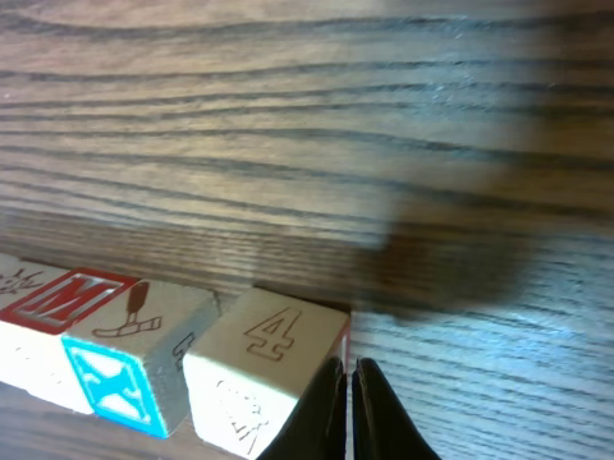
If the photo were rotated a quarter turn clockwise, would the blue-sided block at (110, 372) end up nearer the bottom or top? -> top
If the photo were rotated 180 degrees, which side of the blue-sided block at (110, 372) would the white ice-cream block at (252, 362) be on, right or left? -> left
